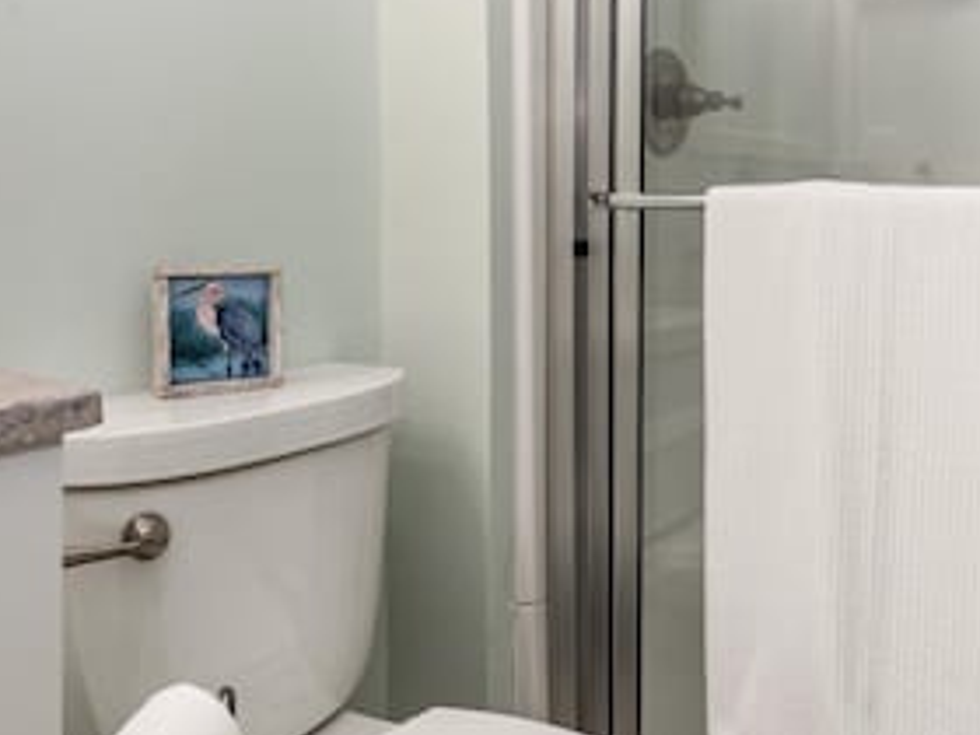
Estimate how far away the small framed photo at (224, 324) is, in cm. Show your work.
Opposite edges: (216, 269), (216, 391)
Actual span ≈ 13.3 cm
Span in pixels = 391 − 269 = 122 px
Focal length ≈ 980 px
Distance = focal length × actual span / span in pixels = 980 × 13.3 / 122 = 106.8 cm
